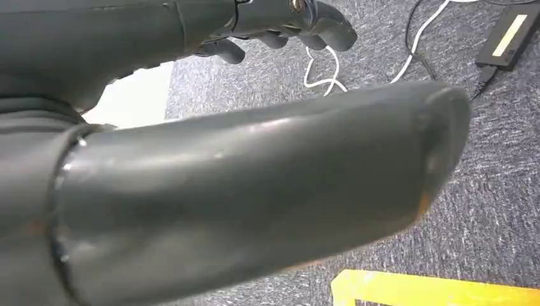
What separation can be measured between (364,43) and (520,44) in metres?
0.309

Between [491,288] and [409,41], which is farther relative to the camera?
[409,41]

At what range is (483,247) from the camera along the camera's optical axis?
42.6 centimetres

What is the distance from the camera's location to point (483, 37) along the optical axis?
508 mm

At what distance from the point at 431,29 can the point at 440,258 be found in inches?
18.11

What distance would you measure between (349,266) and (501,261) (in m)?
0.251

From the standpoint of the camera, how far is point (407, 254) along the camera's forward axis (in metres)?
0.497

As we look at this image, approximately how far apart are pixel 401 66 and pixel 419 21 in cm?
10.8

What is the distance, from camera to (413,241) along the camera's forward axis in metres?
0.495

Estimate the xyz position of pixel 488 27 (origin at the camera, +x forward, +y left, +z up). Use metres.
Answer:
(0.506, -0.395, 0.244)

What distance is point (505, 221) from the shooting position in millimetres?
416

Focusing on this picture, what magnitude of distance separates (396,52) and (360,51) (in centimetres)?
9.1

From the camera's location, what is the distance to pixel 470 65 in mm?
507

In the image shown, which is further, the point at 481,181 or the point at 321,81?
the point at 321,81

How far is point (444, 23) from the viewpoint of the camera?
0.562 meters

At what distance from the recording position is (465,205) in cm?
45.6

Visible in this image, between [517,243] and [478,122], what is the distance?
20.1 centimetres

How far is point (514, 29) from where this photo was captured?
460 mm

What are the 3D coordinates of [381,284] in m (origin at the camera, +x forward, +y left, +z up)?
(0.508, -0.196, -0.235)

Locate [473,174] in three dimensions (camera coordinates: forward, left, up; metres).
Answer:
(0.458, -0.332, -0.028)

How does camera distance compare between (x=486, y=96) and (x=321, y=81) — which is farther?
(x=321, y=81)
